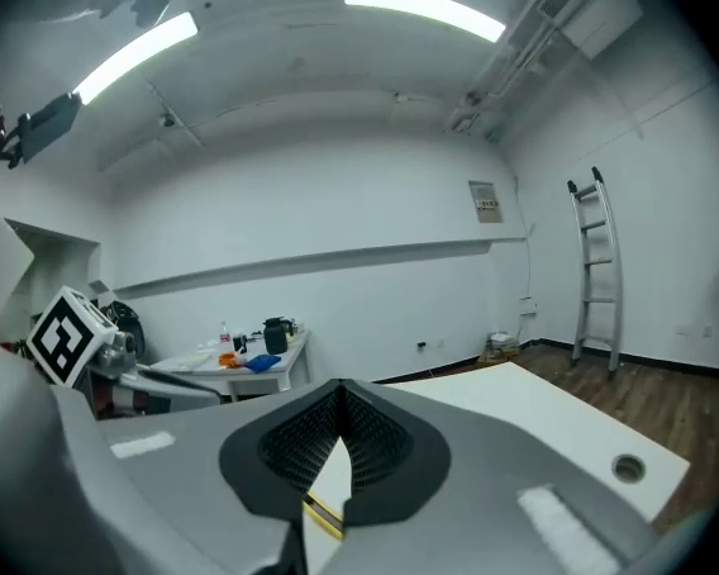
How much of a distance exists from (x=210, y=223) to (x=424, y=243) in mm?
2268

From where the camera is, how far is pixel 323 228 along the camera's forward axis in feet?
5.827

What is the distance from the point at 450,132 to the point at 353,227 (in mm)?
1875

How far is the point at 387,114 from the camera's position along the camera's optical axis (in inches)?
70.69

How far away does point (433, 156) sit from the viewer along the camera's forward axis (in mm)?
1913

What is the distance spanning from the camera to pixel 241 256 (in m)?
1.698

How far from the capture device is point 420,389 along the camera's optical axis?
0.512 meters

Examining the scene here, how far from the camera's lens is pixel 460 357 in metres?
1.919

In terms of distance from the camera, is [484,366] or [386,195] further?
[386,195]

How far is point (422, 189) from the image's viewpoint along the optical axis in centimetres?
188.1

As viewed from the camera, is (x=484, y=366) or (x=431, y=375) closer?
(x=484, y=366)

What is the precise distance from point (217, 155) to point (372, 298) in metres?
2.487

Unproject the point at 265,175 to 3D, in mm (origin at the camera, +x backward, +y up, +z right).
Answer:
(-1732, 1199, -986)

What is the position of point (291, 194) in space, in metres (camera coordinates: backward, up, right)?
(-1.756, 0.945, -0.674)

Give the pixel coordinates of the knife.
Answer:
(320, 514)

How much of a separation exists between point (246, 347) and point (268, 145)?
2.126 m

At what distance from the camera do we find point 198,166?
164.9 centimetres

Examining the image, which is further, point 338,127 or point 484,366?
point 338,127
